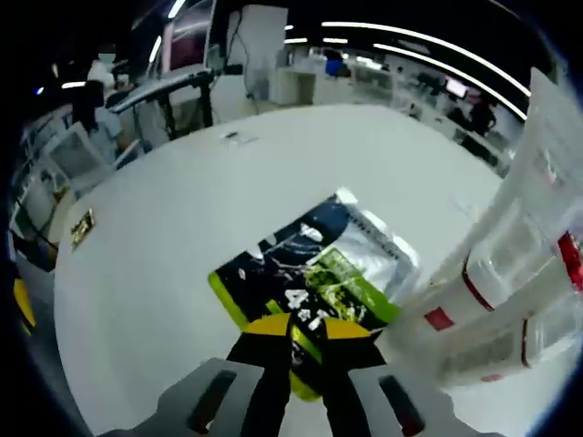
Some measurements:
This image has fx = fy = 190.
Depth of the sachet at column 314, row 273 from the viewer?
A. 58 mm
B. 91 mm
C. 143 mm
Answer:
C
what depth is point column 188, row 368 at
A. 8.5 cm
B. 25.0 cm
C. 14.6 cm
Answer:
A
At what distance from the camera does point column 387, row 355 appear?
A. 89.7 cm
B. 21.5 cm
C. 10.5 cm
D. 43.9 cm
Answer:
C
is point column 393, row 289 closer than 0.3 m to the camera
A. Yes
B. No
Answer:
A
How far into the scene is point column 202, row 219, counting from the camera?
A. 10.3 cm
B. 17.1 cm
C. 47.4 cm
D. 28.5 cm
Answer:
B
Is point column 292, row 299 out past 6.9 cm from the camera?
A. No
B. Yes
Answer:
B
